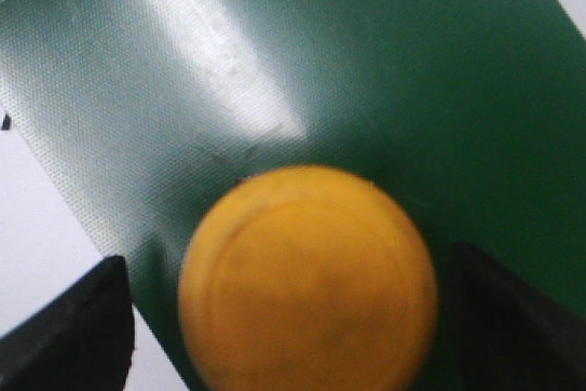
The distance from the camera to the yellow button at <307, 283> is 10.8 centimeters.
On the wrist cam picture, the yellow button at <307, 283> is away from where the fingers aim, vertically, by 0.7 centimeters up.
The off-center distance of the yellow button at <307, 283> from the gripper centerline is 0.2 centimeters to the right.
